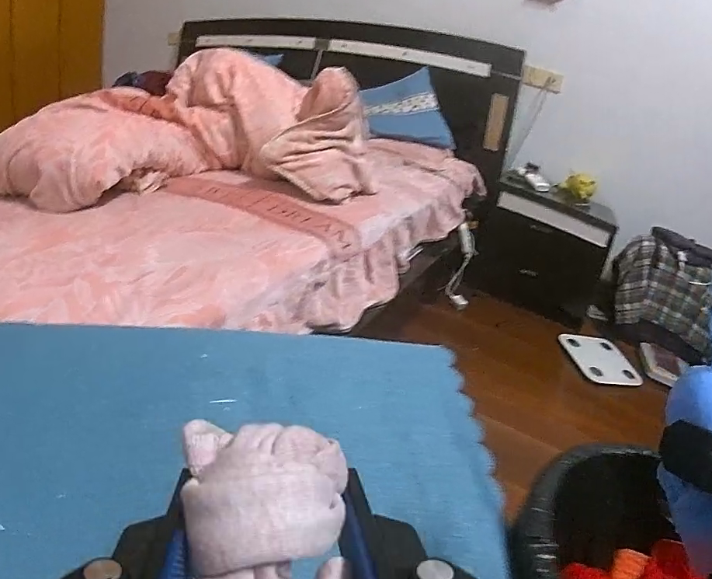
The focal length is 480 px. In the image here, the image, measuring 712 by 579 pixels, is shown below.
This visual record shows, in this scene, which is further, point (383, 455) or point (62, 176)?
point (62, 176)

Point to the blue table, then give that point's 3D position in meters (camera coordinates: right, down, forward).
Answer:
(32, 442), at (-0.247, 0.111, 0.291)

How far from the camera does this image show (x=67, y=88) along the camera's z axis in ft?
9.05

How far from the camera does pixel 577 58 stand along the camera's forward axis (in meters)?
1.79

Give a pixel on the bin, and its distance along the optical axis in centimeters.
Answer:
(561, 480), 35.3 centimeters

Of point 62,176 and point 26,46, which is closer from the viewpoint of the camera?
point 62,176

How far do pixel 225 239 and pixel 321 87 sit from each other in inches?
20.08

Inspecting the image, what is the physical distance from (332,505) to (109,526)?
0.24 metres

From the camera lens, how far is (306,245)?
35.04 inches

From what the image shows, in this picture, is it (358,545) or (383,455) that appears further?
(383,455)

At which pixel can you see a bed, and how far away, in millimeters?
(150, 246), 754 millimeters

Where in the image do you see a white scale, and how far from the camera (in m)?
[599,360], 1.622 m

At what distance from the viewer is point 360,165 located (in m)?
1.18

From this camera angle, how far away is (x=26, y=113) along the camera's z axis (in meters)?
2.53

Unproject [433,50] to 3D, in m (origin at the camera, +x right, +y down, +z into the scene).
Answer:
(0.397, -1.116, 2.012)

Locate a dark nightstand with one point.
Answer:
[545, 240]

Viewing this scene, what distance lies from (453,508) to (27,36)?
3481 millimetres

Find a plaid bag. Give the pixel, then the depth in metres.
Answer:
(662, 293), 1.679 metres

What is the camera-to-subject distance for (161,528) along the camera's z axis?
0.252 feet

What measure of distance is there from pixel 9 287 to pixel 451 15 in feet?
7.00

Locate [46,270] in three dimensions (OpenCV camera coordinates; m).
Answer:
(-0.464, -0.045, 0.620)

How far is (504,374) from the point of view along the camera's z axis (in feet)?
4.74

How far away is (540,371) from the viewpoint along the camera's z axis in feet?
4.91
